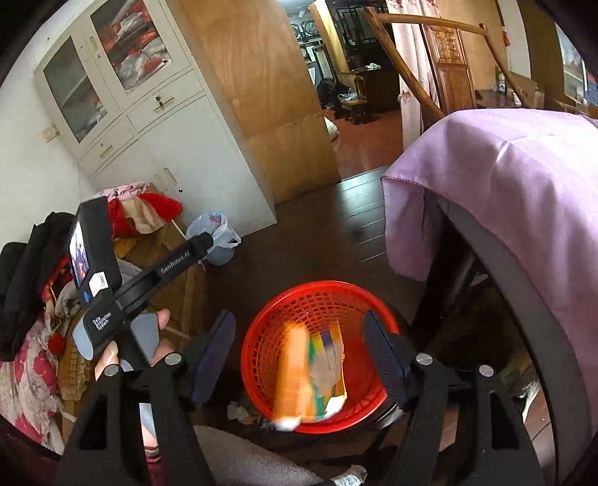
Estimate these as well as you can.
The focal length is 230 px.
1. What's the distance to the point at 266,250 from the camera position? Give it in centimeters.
127.2cm
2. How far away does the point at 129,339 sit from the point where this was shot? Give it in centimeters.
12.4cm
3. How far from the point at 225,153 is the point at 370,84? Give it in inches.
100.4in
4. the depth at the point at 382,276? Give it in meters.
0.949m
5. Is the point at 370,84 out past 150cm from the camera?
Yes
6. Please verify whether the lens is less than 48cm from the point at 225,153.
No
